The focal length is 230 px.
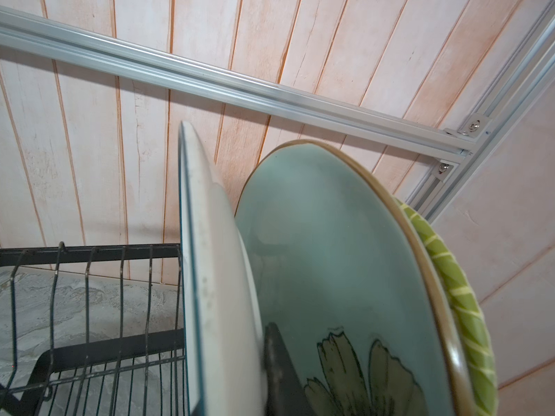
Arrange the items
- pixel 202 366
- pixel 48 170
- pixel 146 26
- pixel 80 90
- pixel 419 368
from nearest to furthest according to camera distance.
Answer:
pixel 202 366 < pixel 419 368 < pixel 146 26 < pixel 80 90 < pixel 48 170

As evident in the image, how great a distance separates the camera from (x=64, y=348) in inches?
10.40

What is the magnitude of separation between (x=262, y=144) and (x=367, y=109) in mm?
148

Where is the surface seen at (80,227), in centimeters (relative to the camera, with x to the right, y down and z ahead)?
(-35.2, 3.3, 37.8)

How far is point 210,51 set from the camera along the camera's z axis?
0.278 m

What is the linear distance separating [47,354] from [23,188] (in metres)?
0.246

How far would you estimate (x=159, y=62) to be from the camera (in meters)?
0.238

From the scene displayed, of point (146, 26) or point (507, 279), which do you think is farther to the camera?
point (507, 279)

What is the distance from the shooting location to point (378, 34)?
29.4 centimetres

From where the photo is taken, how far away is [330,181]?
0.107 m

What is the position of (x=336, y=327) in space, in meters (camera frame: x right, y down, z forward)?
(0.026, 0.050, 0.109)

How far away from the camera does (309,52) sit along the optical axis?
29.5cm

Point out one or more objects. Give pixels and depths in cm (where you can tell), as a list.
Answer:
- pale teal flower plate [324,252]
- yellow-green woven-look plate [453,274]: 11.4 cm

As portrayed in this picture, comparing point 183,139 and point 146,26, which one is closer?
point 183,139

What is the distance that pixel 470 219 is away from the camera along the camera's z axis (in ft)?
1.214

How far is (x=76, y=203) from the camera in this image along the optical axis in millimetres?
355

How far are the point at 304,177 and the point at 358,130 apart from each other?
0.219 meters

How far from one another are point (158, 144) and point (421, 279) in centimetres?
35.4
